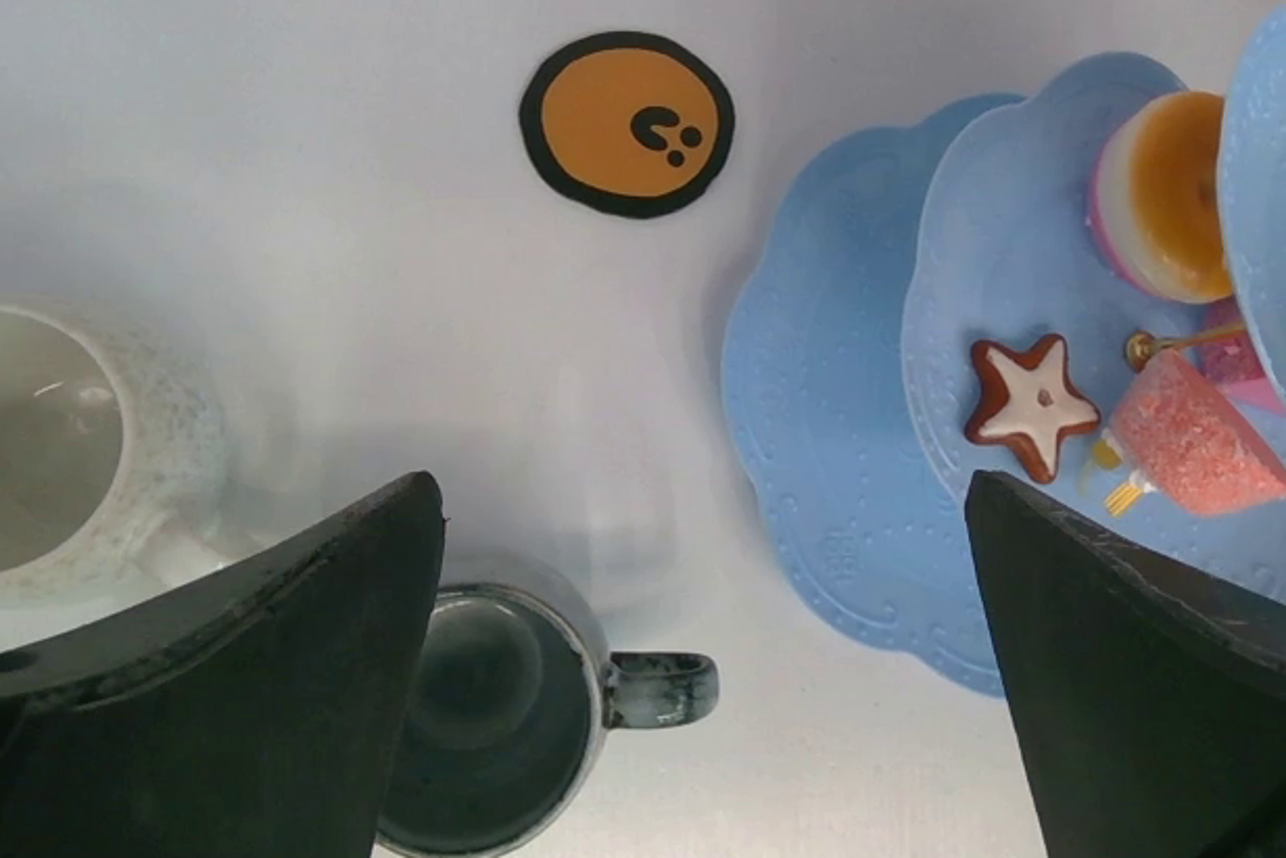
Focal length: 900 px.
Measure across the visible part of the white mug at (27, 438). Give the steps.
Physical span ~ 8.2 cm
Opposite edges: (27, 301), (27, 602)
Span in the image = 602 - 301 = 301 px
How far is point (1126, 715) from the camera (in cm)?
9.3
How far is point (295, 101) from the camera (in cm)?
34.8
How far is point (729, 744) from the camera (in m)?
0.36
